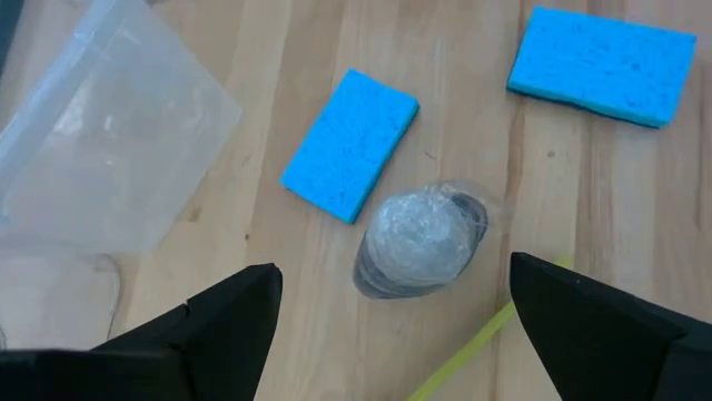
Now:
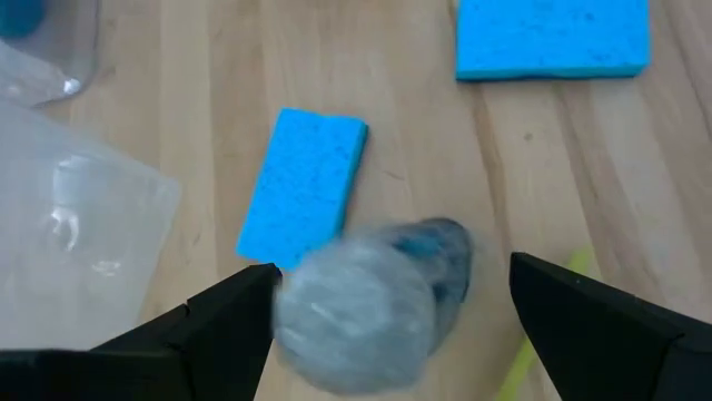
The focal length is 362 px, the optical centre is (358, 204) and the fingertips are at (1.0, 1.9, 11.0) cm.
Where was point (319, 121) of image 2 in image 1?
[379, 89]
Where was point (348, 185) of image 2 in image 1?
[389, 152]
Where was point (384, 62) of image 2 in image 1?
[448, 53]
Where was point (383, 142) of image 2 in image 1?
[428, 123]
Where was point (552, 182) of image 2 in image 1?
[558, 197]
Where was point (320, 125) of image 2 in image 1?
[379, 93]
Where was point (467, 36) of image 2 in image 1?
[528, 52]
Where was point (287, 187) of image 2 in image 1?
[337, 137]
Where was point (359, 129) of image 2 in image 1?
[412, 107]
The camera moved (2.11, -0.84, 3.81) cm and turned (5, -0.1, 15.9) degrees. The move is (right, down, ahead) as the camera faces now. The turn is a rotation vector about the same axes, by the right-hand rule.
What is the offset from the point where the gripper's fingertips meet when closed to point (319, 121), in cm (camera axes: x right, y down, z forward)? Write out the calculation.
Match in image 1: (379, 89)
Lens distortion: small
Without the rotation = (379, 89) rotated by (-5, 0.1, -15.9) degrees = (352, 121)
Shift in x = 352 - 319 = 33 px
Pixels from centre = 352 - 358 = -6 px
Depth = (focal length × move right - pixels from centre × move ahead) / shift = (362 × 2.11 - (-6) × 3.81) / 33 = (763.82 - (-22.86)) / 33 = 786.68 / 33 = 23.8 cm
Right of the camera = (x - centre x) × depth / focal length = (319 - 358) × 23.8 / 362 = -2.6 cm
Down from the camera = (y - centre y) × depth / focal length = (121 - 204) × 23.8 / 362 = -5.5 cm
From the fingertips = (right, down, depth) - fingertips = (-2.6, -5.5, 23.8) - (1.0, 1.9, 11.0) = (-3.6, -7.4, 12.8) cm
Between the fingers? no
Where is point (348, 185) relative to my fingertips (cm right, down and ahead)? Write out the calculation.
Match in image 1: (389, 152)
Lens distortion: small
Without the rotation = (389, 152) rotated by (-5, 0.1, -15.9) degrees = (378, 177)
Shift in x = 378 - 348 = 30 px
Pixels from centre = 378 - 358 = 20 px
Depth = (focal length × move right - pixels from centre × move ahead) / shift = (362 × 2.11 - 20 × 3.81) / 30 = (763.82 - 76.2) / 30 = 687.62 / 30 = 22.9 cm
Right of the camera = (x - centre x) × depth / focal length = (348 - 358) × 22.9 / 362 = -0.6 cm
Down from the camera = (y - centre y) × depth / focal length = (185 - 204) × 22.9 / 362 = -1.2 cm
From the fingertips = (right, down, depth) - fingertips = (-0.6, -1.2, 22.9) - (1.0, 1.9, 11.0) = (-1.6, -3.1, 11.9) cm
Between the fingers? no
